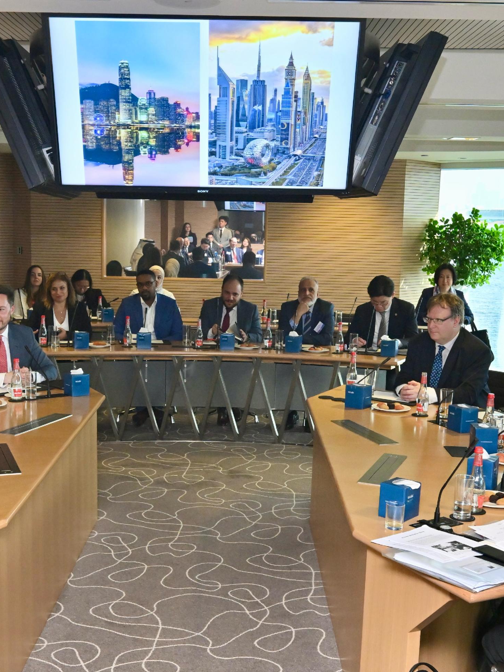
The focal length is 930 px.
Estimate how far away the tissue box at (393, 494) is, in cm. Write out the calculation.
Edges: (379, 498), (420, 498)
True size ≈ 16.2 cm
Size in the image = 420 - 379 = 41 px
Depth = focal length × true size / size in the image = 930 × 16.2 / 41 = 367.5 cm
